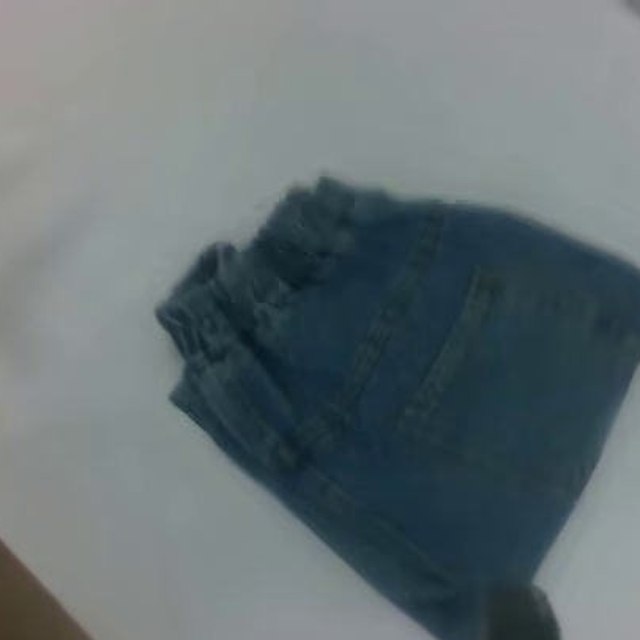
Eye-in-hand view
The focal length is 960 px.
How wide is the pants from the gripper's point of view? about 263 mm
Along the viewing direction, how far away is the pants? about 590 mm
